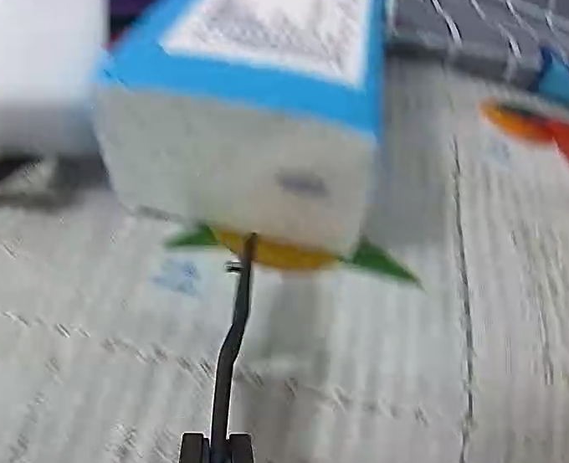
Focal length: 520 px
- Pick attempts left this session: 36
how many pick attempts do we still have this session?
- 36 pick attempts
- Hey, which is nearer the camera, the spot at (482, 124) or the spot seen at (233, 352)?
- The spot seen at (233, 352).
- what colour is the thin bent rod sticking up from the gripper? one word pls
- Black
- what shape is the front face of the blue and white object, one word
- Rectangular
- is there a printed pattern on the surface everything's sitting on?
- Yes, it has a printed pattern.
